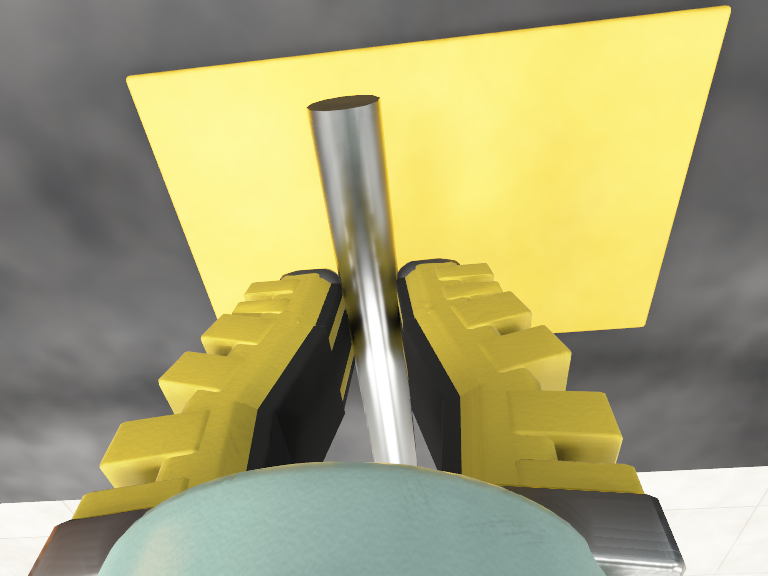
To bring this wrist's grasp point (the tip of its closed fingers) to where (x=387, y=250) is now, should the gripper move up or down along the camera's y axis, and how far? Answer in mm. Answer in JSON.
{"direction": "up", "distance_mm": 22}

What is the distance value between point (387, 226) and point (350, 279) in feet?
0.054

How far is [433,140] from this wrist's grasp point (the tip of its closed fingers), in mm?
94

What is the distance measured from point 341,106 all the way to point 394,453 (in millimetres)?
110

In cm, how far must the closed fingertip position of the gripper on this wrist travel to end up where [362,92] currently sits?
9.9

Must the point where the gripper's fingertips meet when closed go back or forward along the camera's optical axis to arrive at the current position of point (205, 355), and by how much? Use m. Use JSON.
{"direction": "back", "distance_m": 0.028}

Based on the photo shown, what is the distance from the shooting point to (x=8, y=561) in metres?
2.198

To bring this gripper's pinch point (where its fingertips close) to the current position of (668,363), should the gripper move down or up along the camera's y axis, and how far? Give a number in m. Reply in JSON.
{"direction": "down", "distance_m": 0.029}

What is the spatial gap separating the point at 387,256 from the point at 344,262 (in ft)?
0.035

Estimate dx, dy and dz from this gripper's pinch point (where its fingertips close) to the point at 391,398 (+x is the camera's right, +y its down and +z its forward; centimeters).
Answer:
(0.5, 2.1, 1.5)

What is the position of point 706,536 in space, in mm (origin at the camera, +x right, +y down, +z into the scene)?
(1476, 1137, 1978)

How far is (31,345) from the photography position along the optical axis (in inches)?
9.44

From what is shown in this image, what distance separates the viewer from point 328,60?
0.521ft

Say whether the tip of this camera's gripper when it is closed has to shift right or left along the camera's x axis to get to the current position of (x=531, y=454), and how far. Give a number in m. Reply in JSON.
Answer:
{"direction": "right", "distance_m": 0.024}

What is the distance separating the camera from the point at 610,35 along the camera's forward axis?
15.3cm

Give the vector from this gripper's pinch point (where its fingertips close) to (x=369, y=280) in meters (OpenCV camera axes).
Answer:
(-0.001, -0.014, -0.009)

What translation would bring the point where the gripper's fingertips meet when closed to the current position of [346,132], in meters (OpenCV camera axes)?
(-0.005, -0.045, -0.029)

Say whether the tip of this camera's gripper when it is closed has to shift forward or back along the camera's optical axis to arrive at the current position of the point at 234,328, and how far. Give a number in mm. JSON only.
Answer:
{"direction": "back", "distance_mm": 21}

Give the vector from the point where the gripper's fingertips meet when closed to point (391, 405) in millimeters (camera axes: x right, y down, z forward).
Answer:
(5, 24, 16)

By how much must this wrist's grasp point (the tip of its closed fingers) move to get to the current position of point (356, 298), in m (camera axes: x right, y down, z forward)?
(-0.004, -0.010, -0.006)
